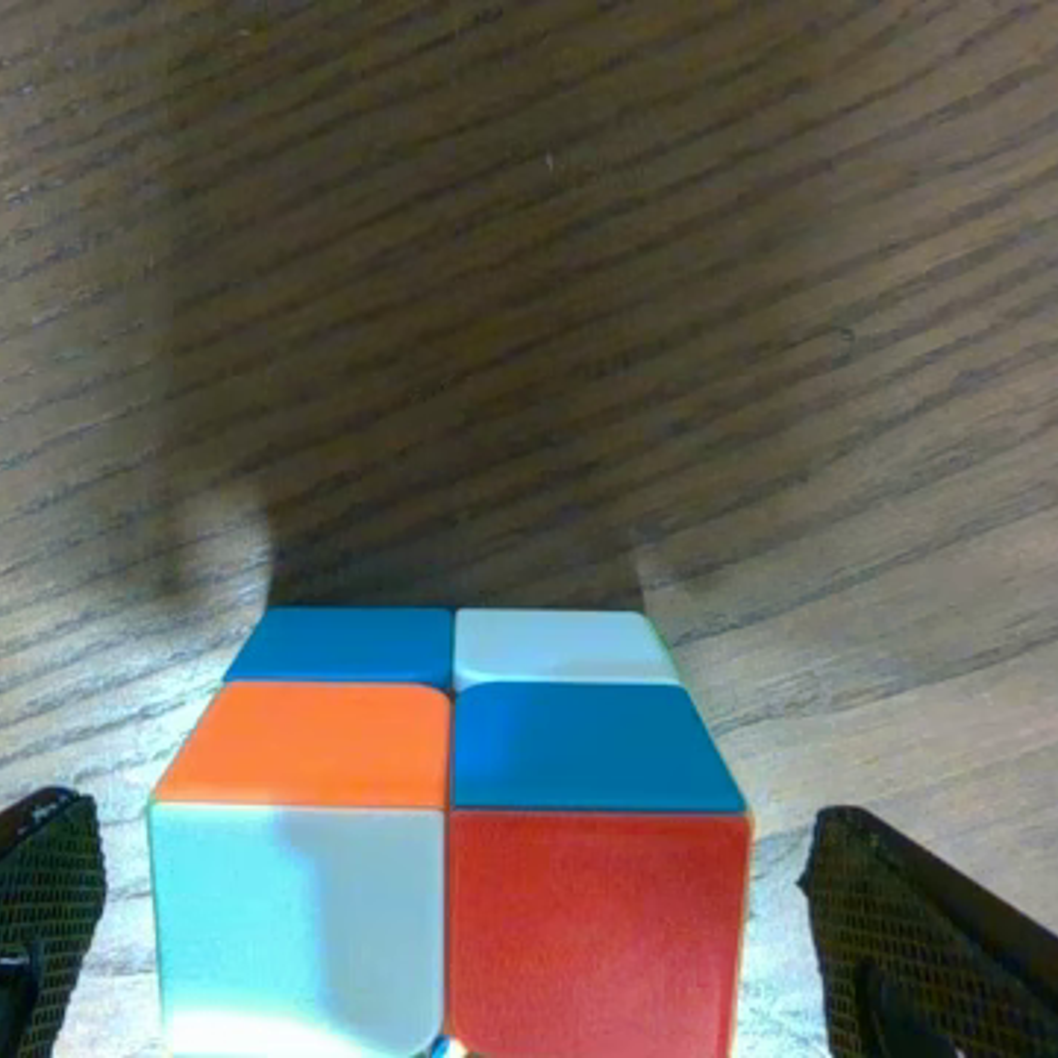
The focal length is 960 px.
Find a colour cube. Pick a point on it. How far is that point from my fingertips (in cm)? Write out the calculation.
Where the fingertips would meet: pixel (445, 875), depth ≈ 9.5 cm
Colour cube: pixel (451, 871), depth ≈ 7.5 cm
Forward = object depth - fingertip depth = 7.5 - 9.5 = -2.0 cm
Right of the fingertips ≈ 0.1 cm
Down from the fingertips ≈ -0.8 cm
Total distance = sqrt(forward^2 + right^2 + down^2) = sqrt((-2.0)^2 + 0.1^2 + (-0.8)^2) = 2.2 cm
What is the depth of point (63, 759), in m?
0.131
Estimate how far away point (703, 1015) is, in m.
0.076
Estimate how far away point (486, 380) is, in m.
0.118
